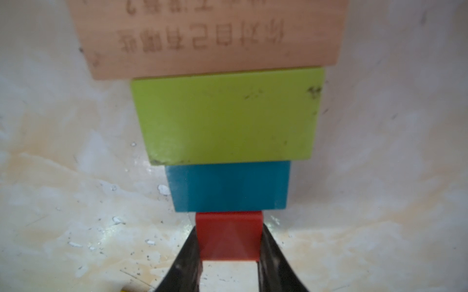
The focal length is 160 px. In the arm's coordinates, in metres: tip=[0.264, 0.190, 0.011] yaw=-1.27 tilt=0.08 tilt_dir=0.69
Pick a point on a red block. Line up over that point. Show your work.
Red block: pixel (229, 240)
Going straight down, the gripper lands at: (230, 234)
Offset right in the image: about 0.000 m
Offset up in the image: about 0.014 m (as if seen from straight overhead; perspective puts the point's pixel below the landing spot)
Image right, in the arm's axes = (cos(yaw), sin(yaw)) = (cos(-1.27), sin(-1.27)) = (0.296, -0.955)
Image up, in the arm's axes = (-sin(yaw), cos(yaw)) = (0.955, 0.296)
Move = offset right * image right + offset up * image up = 0.000 * (0.296, -0.955) + 0.014 * (0.955, 0.296) = (0.013, 0.004) m
Target = tip + move = (0.264, 0.190) + (0.013, 0.004) = (0.277, 0.194) m
Distance to move = sqrt(0.013^2 + 0.004^2) = 0.014 m
Lined up already (within 0.02 m)? 0.014 < 0.02, so yes
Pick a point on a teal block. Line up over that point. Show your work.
Teal block: pixel (228, 187)
Going straight down, the gripper lands at: (230, 234)
Offset right in the image: about -0.001 m
Offset up in the image: about 0.041 m
Image right, in the arm's axes = (cos(yaw), sin(yaw)) = (cos(-1.27), sin(-1.27)) = (0.296, -0.955)
Image up, in the arm's axes = (-sin(yaw), cos(yaw)) = (0.955, 0.296)
Move = offset right * image right + offset up * image up = -0.001 * (0.296, -0.955) + 0.041 * (0.955, 0.296) = (0.039, 0.013) m
Target = tip + move = (0.264, 0.190) + (0.039, 0.013) = (0.303, 0.203) m
Distance to move = sqrt(0.039^2 + 0.013^2) = 0.041 m
Lined up already (within 0.02 m)? 0.041 >= 0.02, so no
